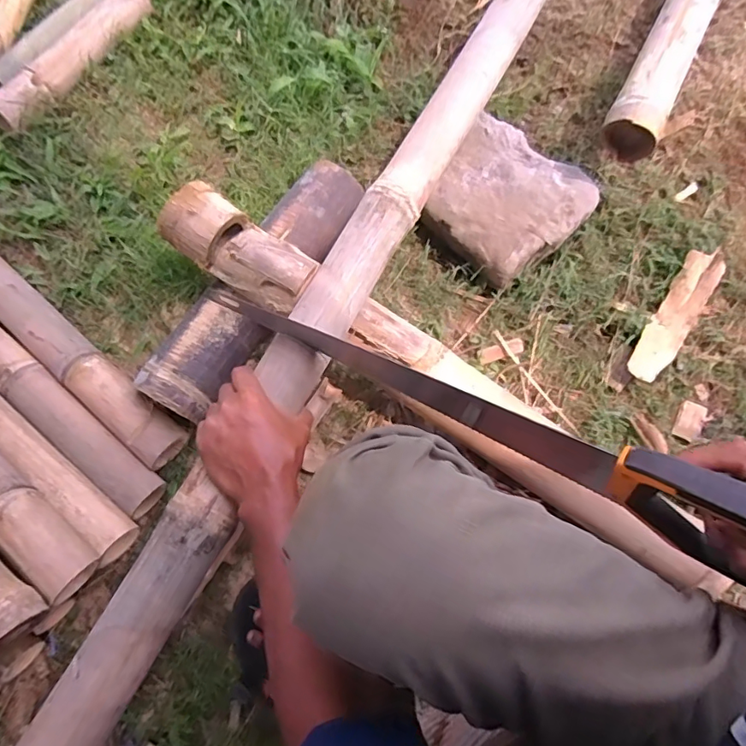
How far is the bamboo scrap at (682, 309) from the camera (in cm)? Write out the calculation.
Edges: (717, 249), (639, 381)
Real size ≈ 21.8 cm
Size in the image = sqrt((717 - 639)^2 + (381 - 249)^2) = 153 px
Focal length ≈ 500 px
Depth = focal length * real size / size in the image = 500 * 21.8 / 153 = 71.2 cm
